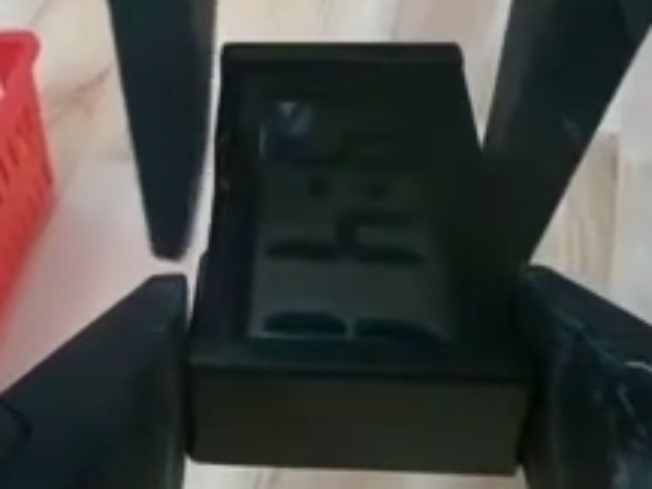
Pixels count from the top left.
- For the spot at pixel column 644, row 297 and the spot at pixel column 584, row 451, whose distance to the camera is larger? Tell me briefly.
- The spot at pixel column 644, row 297 is more distant.
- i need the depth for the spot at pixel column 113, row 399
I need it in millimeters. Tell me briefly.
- I'd estimate 74 mm.
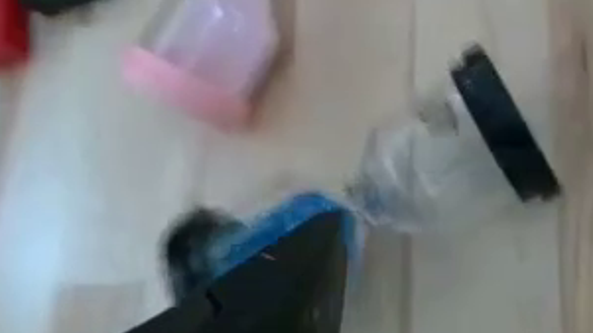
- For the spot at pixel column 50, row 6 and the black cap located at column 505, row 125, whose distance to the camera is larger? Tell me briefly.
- The spot at pixel column 50, row 6 is more distant.
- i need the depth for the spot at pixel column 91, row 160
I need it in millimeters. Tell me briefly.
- I'd estimate 255 mm.
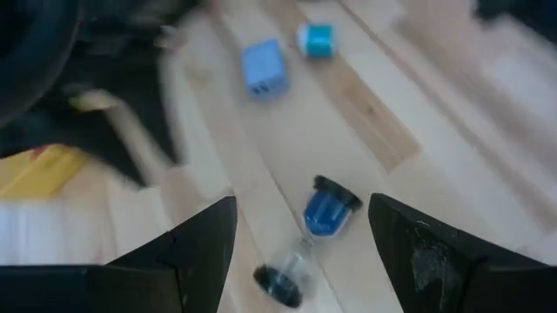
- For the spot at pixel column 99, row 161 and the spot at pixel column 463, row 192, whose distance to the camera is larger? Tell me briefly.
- The spot at pixel column 463, row 192 is more distant.
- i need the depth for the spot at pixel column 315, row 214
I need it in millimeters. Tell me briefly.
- I'd estimate 228 mm.
